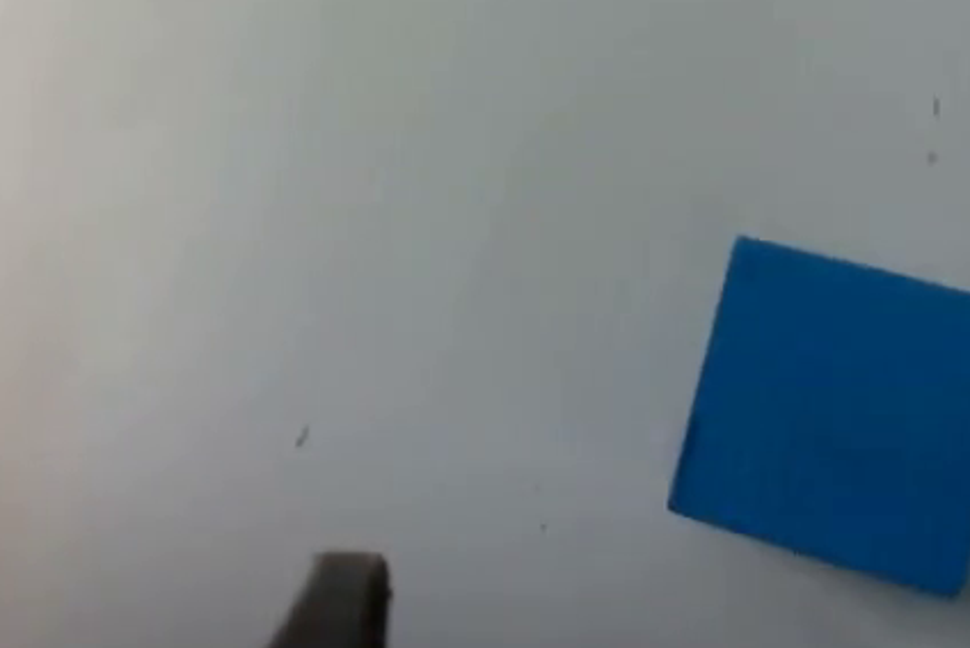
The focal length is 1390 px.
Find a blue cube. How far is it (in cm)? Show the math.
Pixel: (854, 383)
Edge pixels: (813, 555), (884, 271)
Apparent span = √((884 - 813)² + (555 - 271)²) = 293 px
Physical span ≈ 5.1 cm
Distance from the camera = focal length × physical span / apparent span = 1390 × 5.1 / 293 = 24.2 cm
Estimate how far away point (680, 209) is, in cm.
31.3
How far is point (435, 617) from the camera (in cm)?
31.1
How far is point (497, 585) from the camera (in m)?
0.31
